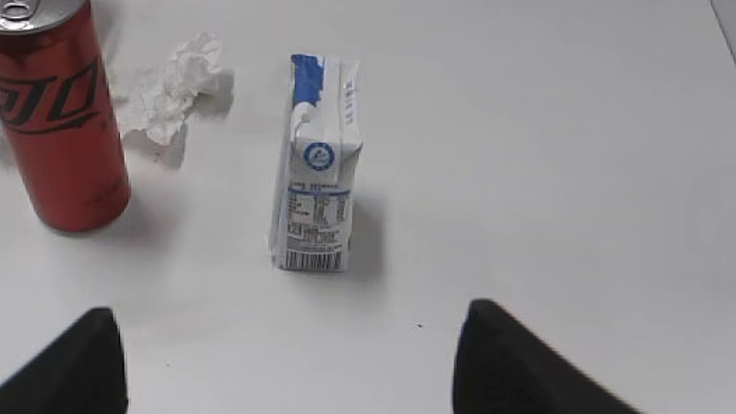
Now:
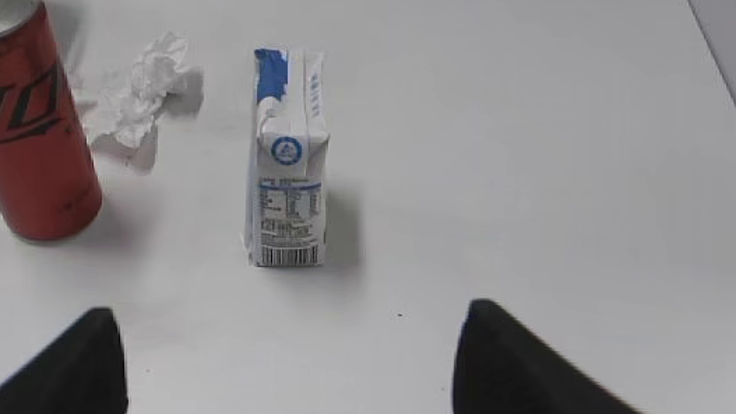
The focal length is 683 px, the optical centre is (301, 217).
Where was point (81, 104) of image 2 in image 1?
[115, 99]
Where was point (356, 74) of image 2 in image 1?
[386, 84]
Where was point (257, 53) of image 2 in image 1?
[294, 58]
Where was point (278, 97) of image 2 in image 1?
[313, 102]
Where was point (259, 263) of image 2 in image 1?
[282, 266]
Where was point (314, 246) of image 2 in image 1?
[339, 252]
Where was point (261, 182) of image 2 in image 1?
[292, 186]
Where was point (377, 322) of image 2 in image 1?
[398, 331]
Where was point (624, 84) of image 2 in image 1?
[654, 107]
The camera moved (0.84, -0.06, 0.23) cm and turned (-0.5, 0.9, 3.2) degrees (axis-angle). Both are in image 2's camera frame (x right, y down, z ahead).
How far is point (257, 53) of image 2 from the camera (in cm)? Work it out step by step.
Same point in image 1: (294, 58)
Lens distortion: small
With the camera's turn undone = (294, 58) rotated by (0.5, -0.9, -3.2) degrees = (274, 53)
Disparity in x = 274 - 257 = 17 px
Pixels from centre = 274 - 301 = -27 px
Depth = (focal length * move right - pixels from centre * move ahead) / disparity = (683 * 0.84 - (-27) * 0.23) / 17 = (573.72 - (-6.21)) / 17 = 579.93 / 17 = 34.1 cm
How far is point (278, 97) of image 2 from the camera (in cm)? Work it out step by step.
Same point in image 1: (313, 102)
Lens distortion: small
With the camera's turn undone = (313, 102) rotated by (0.5, -0.9, -3.2) degrees = (296, 96)
Disparity in x = 296 - 278 = 18 px
Pixels from centre = 296 - 301 = -5 px
Depth = (focal length * move right - pixels from centre * move ahead) / disparity = (683 * 0.84 - (-5) * 0.23) / 18 = (573.72 - (-1.15)) / 18 = 574.87 / 18 = 31.9 cm
